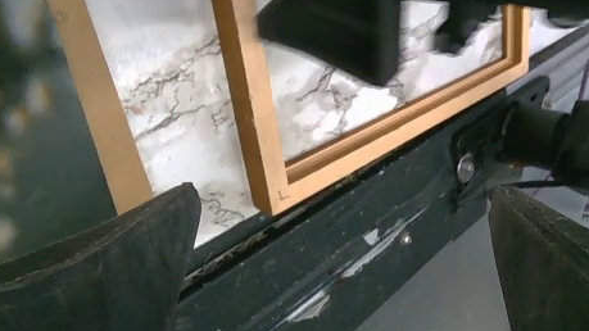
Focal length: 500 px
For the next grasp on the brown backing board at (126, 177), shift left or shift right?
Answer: left
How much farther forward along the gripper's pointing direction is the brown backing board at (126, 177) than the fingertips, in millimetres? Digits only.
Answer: 63
